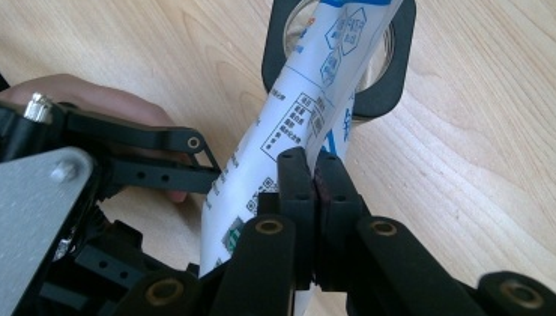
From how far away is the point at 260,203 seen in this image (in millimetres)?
92

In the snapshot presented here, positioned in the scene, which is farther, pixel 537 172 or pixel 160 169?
pixel 537 172

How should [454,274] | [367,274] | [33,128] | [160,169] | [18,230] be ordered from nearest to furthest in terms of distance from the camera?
1. [367,274]
2. [18,230]
3. [33,128]
4. [160,169]
5. [454,274]

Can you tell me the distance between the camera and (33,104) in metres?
0.119

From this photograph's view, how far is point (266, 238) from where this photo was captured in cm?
7.0

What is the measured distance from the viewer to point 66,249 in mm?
132

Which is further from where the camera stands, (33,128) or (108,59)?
(108,59)

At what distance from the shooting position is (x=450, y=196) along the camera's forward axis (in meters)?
0.246

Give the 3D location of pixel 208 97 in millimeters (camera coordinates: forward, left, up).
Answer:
(247, 53, 46)

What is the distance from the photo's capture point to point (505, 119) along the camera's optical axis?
24.7cm

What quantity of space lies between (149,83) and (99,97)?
0.242 ft

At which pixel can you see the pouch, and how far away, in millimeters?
(292, 125), 125 millimeters

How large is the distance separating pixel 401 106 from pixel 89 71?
23.8 centimetres

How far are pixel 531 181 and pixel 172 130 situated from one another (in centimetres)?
26.3

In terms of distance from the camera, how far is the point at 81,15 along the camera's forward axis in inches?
9.77

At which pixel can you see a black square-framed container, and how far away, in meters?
(403, 51), 0.166 meters

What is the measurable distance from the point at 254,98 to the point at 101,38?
125mm

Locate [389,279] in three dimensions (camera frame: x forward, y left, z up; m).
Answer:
(0.058, -0.020, -0.022)

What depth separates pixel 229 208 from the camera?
0.124m
